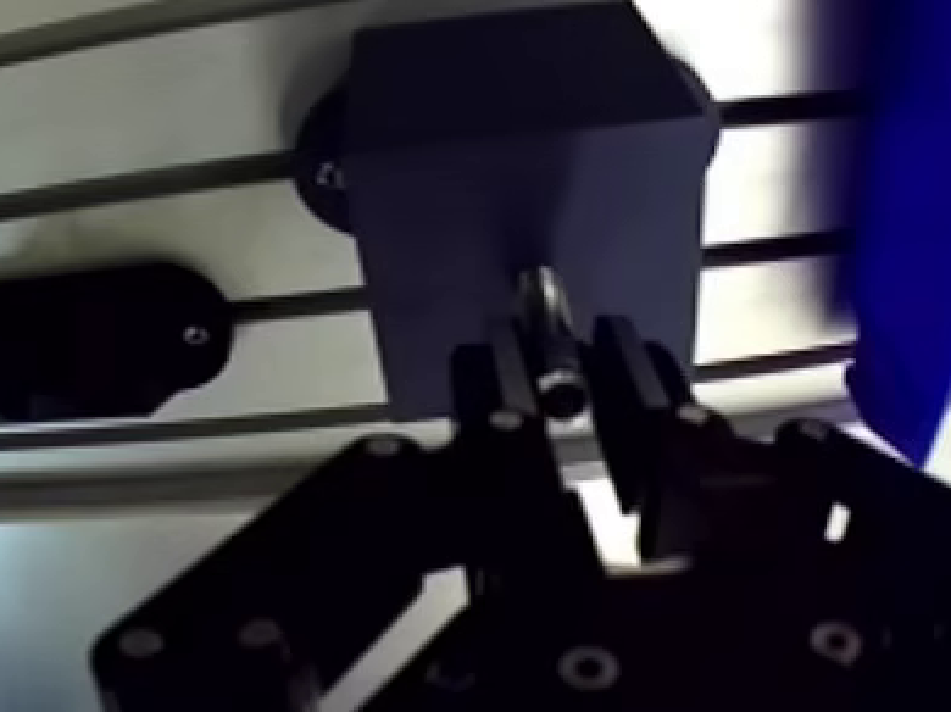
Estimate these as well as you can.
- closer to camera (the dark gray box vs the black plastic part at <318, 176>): the dark gray box
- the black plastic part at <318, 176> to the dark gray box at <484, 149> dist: 82 millimeters
